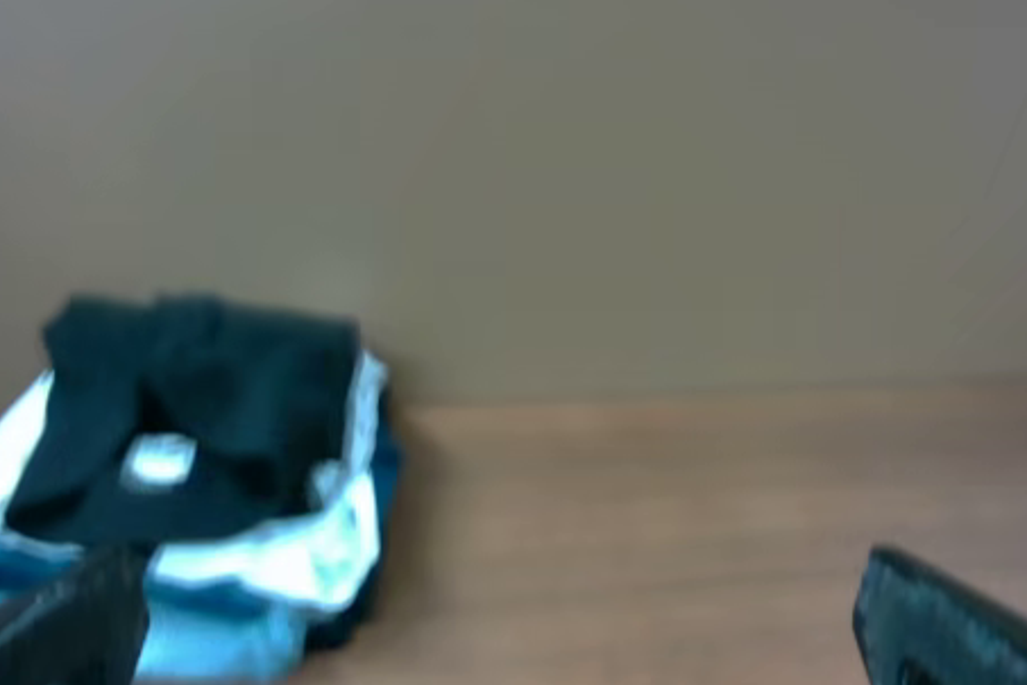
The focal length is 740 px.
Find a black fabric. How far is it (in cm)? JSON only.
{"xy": [225, 375], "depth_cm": 45.2}
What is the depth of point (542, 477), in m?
0.617
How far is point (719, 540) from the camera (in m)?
0.551
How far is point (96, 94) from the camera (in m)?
0.524
